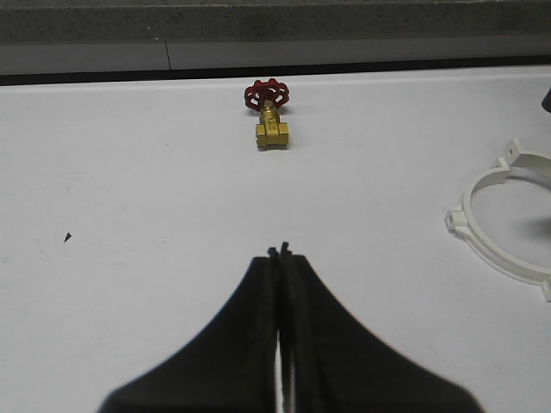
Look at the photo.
depth from camera for point [266, 229]
Use millimetres.
=> 396 millimeters
Estimate how far from the lens point [89, 383] is. Use millimetres.
=> 306 millimeters
Distance between point [266, 229] and point [269, 17] please
Use millimetres.
=> 246 millimeters
Which of point [253, 51] and point [176, 237] is the camera farther from?
=> point [253, 51]
What distance is point [503, 333] from the camera at in millimetres?
=> 337 millimeters
How far does point [269, 17] lie from the point of view of this shot in millimetres?
=> 479 millimeters
